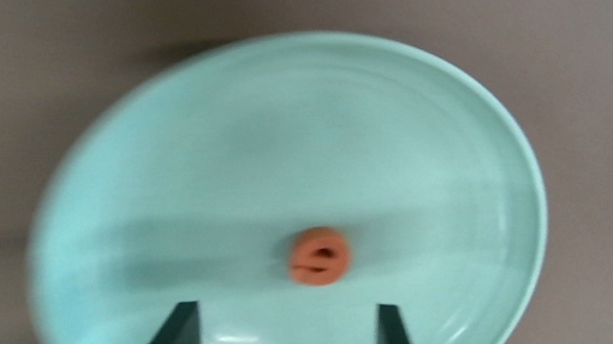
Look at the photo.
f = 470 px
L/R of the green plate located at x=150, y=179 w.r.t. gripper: left
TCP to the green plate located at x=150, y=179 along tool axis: 1.3 centimeters
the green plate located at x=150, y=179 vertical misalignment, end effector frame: up 5.0 centimeters
